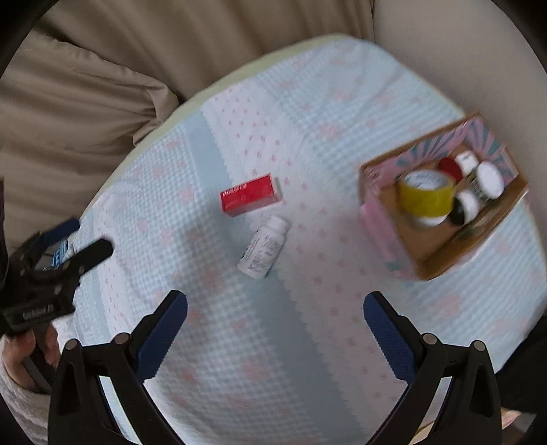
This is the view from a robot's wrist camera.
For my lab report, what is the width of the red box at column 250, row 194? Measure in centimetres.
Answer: Roughly 5.3 cm.
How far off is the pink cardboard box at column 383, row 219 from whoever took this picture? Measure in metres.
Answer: About 0.254 m from the camera.
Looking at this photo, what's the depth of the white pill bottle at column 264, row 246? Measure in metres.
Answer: About 0.332 m from the camera.
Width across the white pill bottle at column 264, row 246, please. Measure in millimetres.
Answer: My estimate is 51 mm.
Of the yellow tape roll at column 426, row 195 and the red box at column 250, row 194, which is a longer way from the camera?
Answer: The red box is farther.
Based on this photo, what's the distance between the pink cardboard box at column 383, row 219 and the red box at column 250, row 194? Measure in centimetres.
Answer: It's about 22.0 cm.
